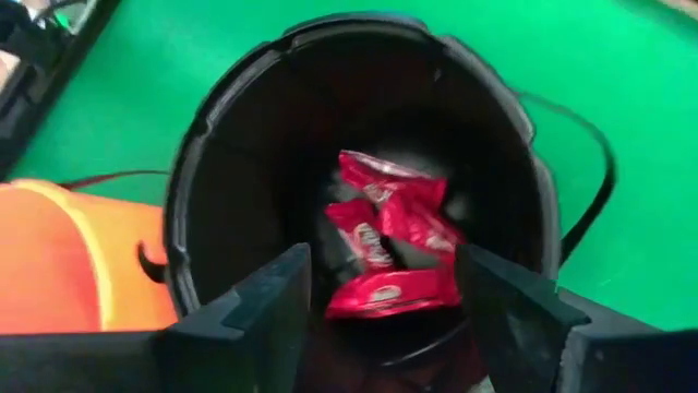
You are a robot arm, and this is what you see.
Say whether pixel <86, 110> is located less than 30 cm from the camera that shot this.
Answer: No.
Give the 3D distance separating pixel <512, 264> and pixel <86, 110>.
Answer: 49.6 cm.
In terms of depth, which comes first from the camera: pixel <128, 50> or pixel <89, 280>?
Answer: Pixel <89, 280>.
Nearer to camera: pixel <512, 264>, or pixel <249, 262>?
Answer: Pixel <512, 264>.
